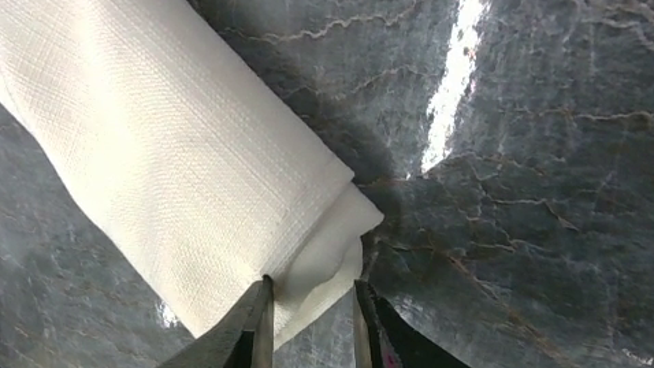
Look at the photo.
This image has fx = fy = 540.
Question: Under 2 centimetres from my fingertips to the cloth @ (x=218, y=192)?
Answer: nope

